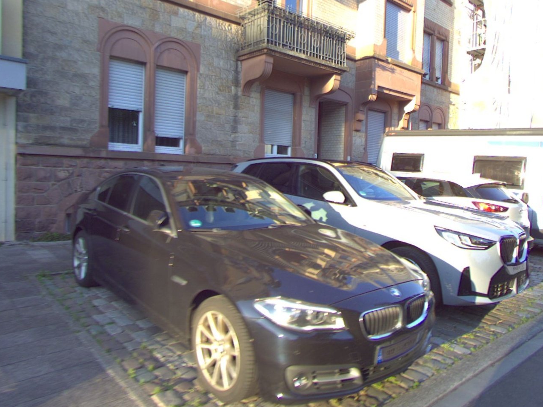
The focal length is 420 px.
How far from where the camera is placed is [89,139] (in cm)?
800

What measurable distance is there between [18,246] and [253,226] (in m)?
5.05

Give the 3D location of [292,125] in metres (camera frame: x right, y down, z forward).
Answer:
(0.60, -2.12, 11.78)

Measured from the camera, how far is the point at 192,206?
572cm

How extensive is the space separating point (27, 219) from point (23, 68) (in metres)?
2.48

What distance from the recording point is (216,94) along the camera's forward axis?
32.2ft

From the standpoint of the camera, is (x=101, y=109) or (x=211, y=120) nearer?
(x=101, y=109)

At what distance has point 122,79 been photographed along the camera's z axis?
852 centimetres

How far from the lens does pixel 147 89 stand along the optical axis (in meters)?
8.74

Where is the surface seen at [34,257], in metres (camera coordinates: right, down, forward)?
(-3.49, 0.76, 6.17)

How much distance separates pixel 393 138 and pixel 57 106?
25.5 feet

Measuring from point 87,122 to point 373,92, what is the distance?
334 inches

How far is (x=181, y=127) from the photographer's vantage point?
374 inches

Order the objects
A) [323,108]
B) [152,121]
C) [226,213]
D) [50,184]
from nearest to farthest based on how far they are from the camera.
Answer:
[226,213], [50,184], [152,121], [323,108]

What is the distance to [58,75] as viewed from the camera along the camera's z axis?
7527 mm

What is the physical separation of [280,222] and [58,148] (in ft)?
17.8

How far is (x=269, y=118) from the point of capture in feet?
36.9

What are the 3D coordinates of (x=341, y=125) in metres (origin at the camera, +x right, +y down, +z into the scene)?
(2.24, -2.42, 13.46)

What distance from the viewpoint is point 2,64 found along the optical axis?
20.5 feet

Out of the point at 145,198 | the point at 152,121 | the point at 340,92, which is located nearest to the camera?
the point at 145,198

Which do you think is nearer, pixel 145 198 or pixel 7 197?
pixel 145 198

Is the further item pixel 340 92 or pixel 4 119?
pixel 340 92

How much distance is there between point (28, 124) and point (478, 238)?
283 inches
